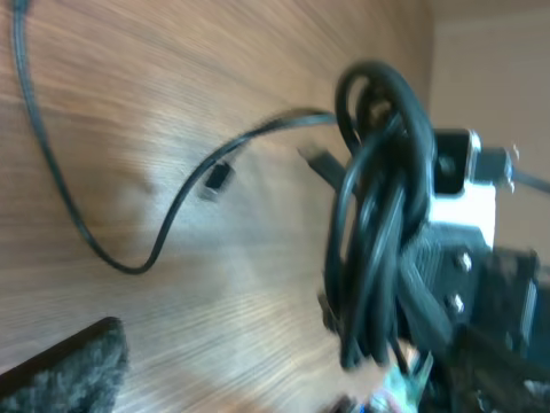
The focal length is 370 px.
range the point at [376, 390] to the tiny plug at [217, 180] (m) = 0.618
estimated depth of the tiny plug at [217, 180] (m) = 0.290
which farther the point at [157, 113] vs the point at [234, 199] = point at [234, 199]
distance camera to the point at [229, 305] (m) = 0.318
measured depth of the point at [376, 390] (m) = 0.713
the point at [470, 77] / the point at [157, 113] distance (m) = 0.810
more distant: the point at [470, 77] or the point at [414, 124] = point at [470, 77]
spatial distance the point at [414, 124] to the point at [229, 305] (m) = 0.241
